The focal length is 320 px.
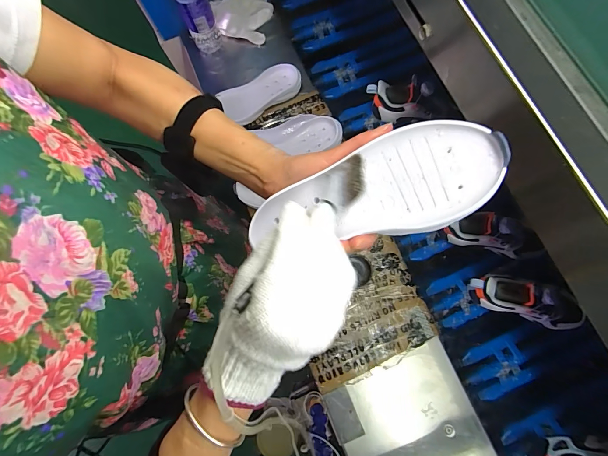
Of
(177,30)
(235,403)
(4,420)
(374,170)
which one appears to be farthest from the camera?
(177,30)

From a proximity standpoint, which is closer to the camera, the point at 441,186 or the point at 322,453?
the point at 441,186

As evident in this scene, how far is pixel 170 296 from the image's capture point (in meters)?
0.262

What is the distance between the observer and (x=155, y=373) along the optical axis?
26.7cm

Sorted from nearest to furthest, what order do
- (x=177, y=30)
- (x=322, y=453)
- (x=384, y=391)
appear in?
1. (x=322, y=453)
2. (x=384, y=391)
3. (x=177, y=30)

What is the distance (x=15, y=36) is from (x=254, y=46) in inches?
24.18

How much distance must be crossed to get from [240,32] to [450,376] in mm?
829

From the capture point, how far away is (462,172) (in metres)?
0.249

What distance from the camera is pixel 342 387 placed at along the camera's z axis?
56.5 centimetres

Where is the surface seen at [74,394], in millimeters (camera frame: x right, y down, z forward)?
(-123, 89, 170)

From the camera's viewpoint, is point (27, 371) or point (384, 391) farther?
point (384, 391)

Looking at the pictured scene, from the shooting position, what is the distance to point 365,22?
0.772 m

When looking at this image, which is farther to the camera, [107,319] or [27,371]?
[107,319]

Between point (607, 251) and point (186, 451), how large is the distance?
69.8 cm

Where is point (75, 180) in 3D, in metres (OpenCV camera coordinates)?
(-0.133, -0.027, 0.185)

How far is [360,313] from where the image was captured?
1.944 feet

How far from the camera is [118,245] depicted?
20.2cm

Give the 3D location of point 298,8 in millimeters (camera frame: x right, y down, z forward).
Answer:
(-14, -550, 796)

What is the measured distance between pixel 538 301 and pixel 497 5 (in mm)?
461

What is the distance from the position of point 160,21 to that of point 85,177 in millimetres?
706

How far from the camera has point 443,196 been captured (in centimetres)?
25.8

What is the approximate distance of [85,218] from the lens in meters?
0.184

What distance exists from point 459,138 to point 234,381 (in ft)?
0.827
